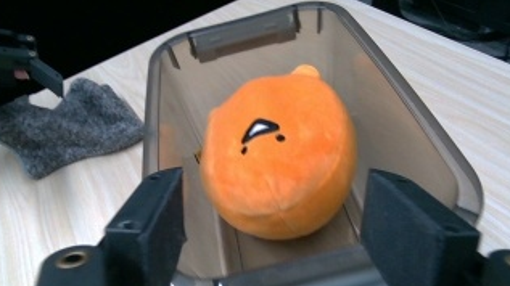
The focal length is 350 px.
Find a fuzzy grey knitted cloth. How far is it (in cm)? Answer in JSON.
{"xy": [90, 127], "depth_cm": 39.7}
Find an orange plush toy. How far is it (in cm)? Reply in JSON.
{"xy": [279, 148], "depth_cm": 22.8}
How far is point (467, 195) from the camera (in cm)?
15.5
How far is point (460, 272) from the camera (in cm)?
6.9
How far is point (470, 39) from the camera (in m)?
1.466
